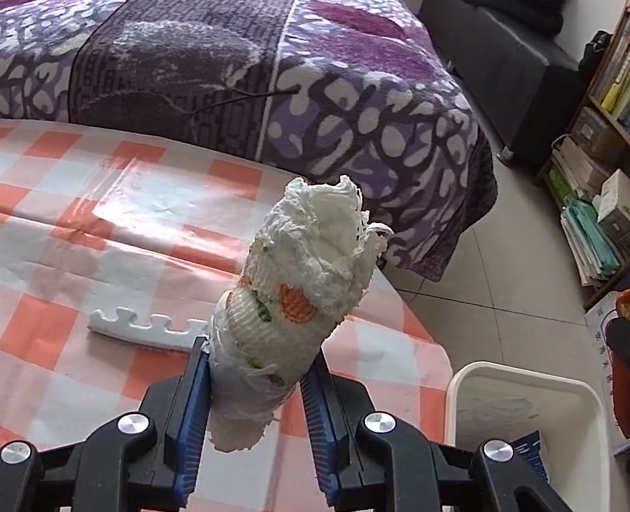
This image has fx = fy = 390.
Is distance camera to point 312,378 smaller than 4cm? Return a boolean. false
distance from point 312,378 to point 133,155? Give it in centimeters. 37.4cm
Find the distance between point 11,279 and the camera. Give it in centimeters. 26.0cm
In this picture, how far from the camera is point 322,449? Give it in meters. 0.077m
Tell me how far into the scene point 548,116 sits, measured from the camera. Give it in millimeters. 963mm
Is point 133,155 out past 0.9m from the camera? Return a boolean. false
